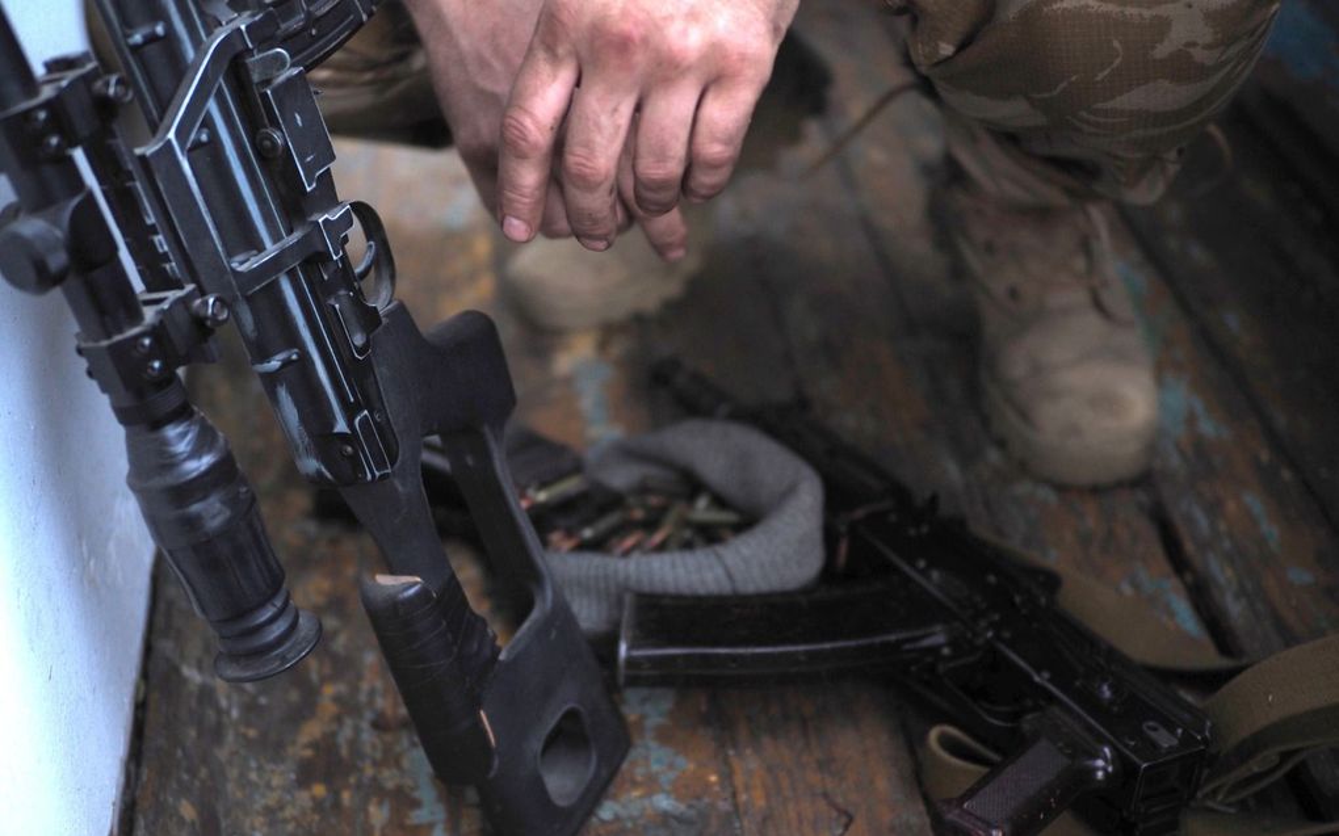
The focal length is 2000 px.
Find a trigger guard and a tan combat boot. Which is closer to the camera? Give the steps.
Trigger guard: at (376, 257), depth ≈ 107.6 cm
Tan combat boot: at (1056, 341), depth ≈ 140.0 cm
Compare the depths: 107.6 < 140.0
Answer: trigger guard
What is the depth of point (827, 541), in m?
1.287
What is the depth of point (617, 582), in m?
1.251
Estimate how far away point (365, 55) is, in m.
1.301
